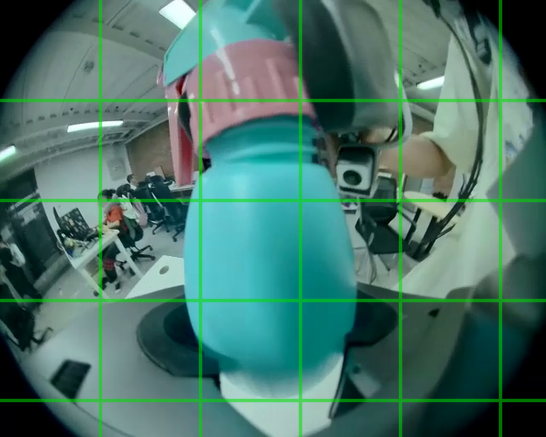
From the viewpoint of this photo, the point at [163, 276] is 45.1 centimetres away.
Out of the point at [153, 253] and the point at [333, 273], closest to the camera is the point at [333, 273].
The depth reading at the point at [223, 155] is 5.7 centimetres.
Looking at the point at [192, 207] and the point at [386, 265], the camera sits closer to the point at [192, 207].
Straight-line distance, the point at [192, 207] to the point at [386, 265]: 197.5 centimetres.
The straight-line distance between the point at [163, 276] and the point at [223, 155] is 67.3 centimetres.
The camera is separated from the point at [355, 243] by 169.6 centimetres.
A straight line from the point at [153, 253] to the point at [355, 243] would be 318.7 centimetres long.
